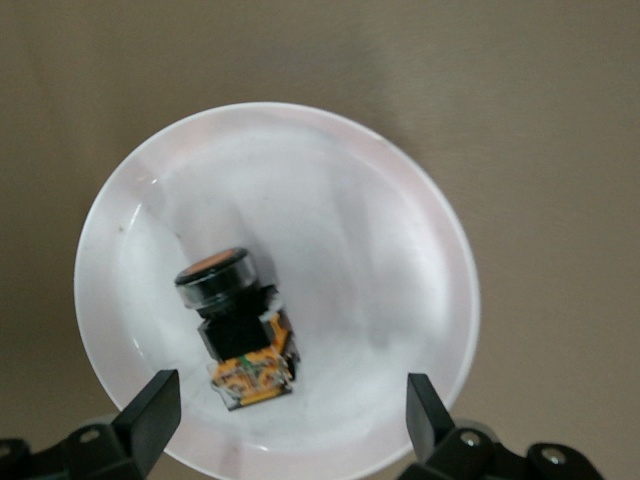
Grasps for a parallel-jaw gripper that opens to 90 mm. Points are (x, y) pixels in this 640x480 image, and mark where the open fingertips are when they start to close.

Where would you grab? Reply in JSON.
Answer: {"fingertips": [[191, 332], [303, 307]]}

